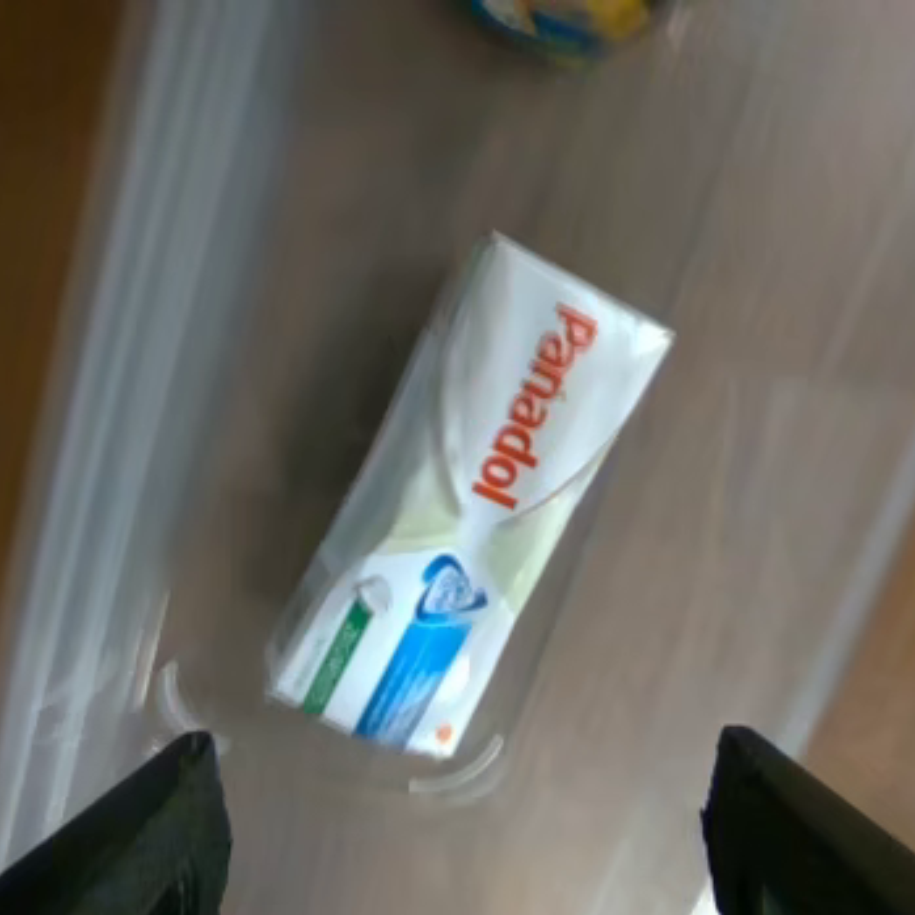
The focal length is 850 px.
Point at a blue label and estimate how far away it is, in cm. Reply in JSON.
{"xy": [452, 604], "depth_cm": 20.2}
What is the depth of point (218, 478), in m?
0.228
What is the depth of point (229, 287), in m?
0.216
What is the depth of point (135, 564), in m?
0.230
